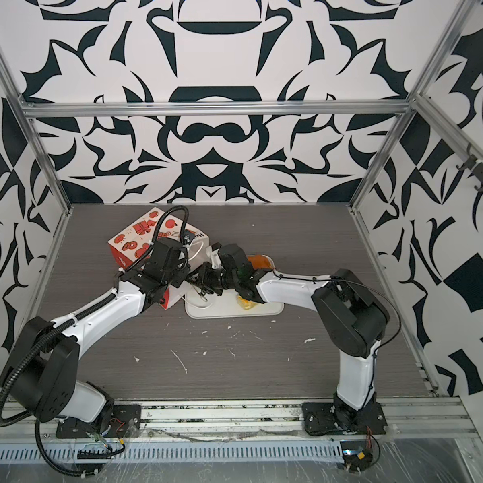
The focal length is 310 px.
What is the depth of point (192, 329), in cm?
90.6
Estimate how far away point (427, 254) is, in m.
0.889
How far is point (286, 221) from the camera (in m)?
1.218
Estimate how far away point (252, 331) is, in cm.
90.4
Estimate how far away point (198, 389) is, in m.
0.805
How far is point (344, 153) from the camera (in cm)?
110.1
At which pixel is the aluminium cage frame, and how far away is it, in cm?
(408, 105), 93.4 cm
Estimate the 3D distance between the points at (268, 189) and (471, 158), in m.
0.628
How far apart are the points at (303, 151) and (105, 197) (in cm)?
79.1
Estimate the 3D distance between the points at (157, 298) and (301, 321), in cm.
50.1
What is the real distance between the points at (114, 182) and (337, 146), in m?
0.834
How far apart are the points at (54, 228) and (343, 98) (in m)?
1.131
